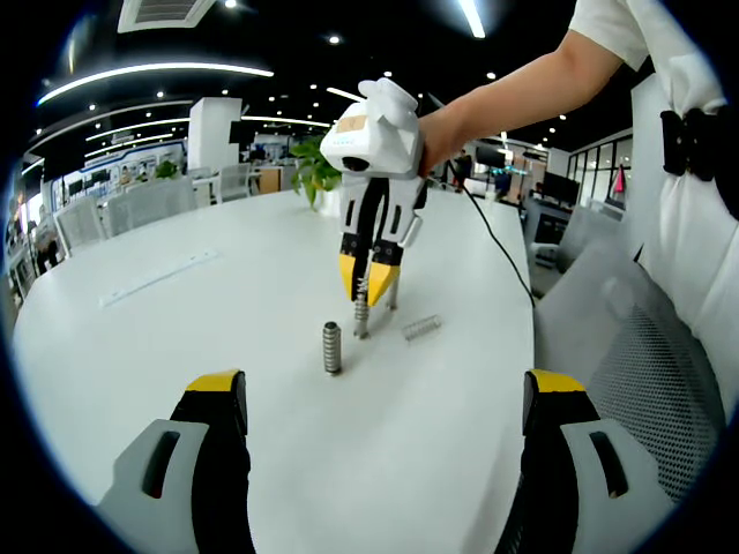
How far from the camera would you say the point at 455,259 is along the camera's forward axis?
51.2 cm

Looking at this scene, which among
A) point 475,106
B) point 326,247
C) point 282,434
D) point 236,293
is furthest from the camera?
point 326,247

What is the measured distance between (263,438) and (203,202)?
291.4cm

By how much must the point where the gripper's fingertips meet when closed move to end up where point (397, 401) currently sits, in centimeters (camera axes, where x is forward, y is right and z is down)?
(8.0, 1.3, 5.8)

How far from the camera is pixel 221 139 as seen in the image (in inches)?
166.95

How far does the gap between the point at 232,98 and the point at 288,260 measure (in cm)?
645.1

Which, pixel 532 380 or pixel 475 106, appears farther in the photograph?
pixel 475 106

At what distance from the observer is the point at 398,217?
0.699 ft

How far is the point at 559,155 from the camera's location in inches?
176.49

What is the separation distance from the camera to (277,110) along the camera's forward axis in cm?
510.4

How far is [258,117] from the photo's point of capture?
5.012 m

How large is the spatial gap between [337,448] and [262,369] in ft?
0.358

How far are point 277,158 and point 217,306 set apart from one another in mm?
6590

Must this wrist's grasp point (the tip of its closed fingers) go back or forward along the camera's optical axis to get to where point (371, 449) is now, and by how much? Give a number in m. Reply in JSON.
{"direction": "forward", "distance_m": 0.035}

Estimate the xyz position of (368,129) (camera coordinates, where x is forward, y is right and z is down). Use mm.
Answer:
(151, -7, -99)

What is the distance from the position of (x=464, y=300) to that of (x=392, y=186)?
22.9 centimetres

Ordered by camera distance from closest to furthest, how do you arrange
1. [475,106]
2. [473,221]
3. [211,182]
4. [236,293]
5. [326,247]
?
[475,106]
[236,293]
[326,247]
[473,221]
[211,182]

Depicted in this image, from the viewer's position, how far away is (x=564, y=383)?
73mm

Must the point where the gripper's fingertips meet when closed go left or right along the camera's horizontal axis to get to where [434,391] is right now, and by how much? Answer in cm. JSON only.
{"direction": "right", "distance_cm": 4.9}

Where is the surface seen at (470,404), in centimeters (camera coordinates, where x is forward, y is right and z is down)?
(19.2, 8.5, 12.5)

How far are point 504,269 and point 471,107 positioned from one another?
37.9 cm

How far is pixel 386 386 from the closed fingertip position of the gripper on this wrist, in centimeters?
10.8

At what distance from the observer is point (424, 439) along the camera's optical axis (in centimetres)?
16.1

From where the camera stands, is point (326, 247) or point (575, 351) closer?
point (575, 351)

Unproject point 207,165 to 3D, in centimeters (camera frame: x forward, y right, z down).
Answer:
(420.2, -392.6, -241.1)

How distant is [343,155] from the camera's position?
0.166 metres

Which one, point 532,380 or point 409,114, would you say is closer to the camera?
point 532,380
